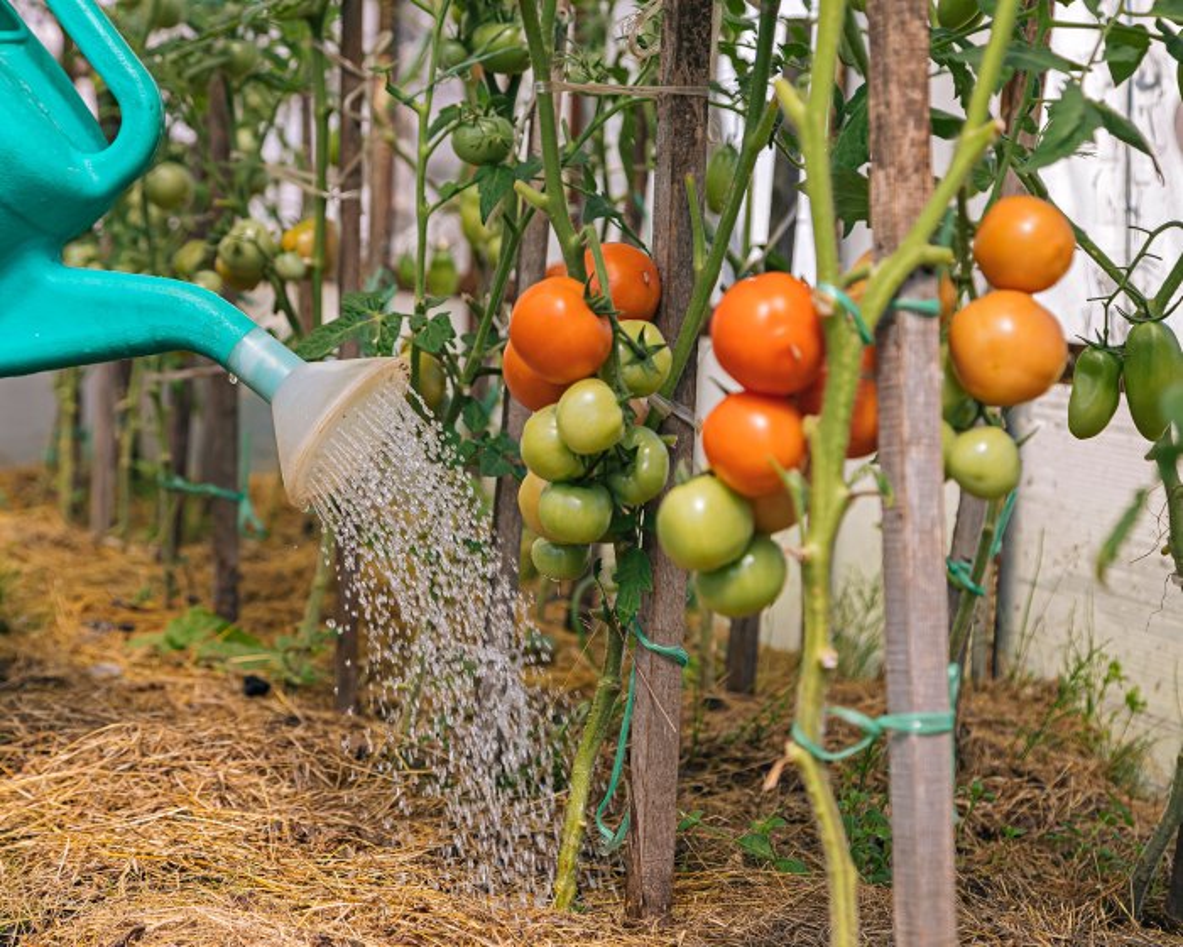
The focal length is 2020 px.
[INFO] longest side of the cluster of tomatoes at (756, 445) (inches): 7
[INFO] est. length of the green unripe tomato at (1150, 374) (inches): 3
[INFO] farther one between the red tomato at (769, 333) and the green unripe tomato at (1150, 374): green unripe tomato
